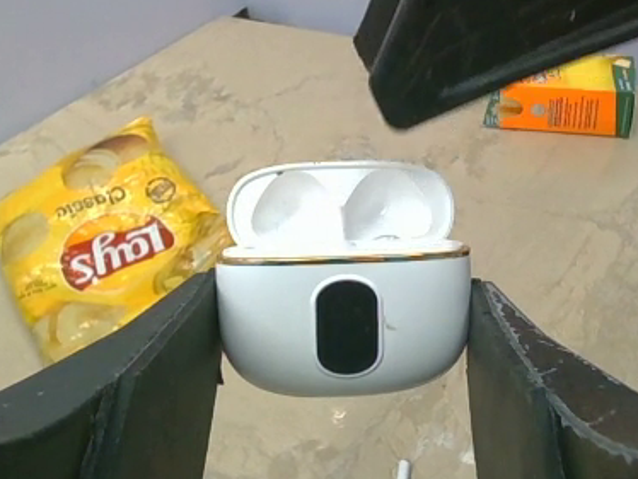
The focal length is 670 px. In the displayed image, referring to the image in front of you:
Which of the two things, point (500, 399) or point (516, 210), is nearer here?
point (500, 399)

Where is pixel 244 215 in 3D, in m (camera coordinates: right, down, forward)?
(-0.015, -0.005, 0.139)

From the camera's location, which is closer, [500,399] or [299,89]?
[500,399]

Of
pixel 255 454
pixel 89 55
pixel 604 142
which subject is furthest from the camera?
pixel 89 55

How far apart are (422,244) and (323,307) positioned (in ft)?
0.077

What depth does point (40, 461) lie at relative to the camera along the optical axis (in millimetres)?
69

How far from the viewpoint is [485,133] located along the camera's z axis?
602 millimetres

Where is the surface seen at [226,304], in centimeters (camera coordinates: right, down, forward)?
(-1.8, 1.3, 13.6)

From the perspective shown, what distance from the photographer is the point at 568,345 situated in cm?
41.2

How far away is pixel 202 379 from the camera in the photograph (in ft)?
0.420

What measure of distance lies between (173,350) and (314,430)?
30.2cm

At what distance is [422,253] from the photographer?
5.15 inches

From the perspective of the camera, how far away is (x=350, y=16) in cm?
85.2

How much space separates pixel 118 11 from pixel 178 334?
29.90 inches

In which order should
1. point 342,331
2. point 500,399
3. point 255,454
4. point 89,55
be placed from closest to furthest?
point 500,399 → point 342,331 → point 255,454 → point 89,55

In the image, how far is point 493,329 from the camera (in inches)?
4.42

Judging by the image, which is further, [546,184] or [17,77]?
[17,77]

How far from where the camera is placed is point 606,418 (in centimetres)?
7.5

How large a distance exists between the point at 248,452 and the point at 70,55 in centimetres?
54.2

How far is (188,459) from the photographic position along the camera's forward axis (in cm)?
12.1

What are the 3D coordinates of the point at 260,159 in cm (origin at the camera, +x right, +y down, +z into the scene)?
(-5.4, -7.5, 62.3)

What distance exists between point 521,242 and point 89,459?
17.50 inches

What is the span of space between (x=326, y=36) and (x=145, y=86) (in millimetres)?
224
